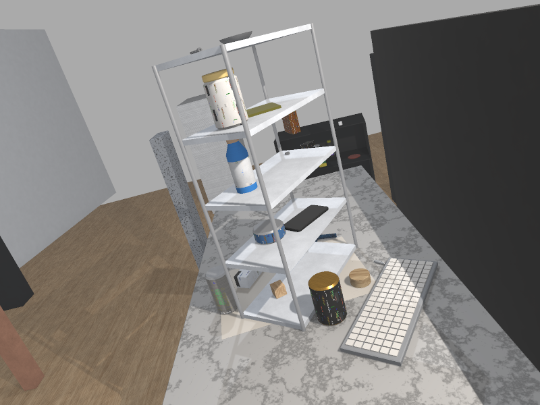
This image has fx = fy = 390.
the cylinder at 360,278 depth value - 40.3 inches
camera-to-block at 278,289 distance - 41.4 inches
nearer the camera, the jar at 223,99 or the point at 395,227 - the jar at 223,99
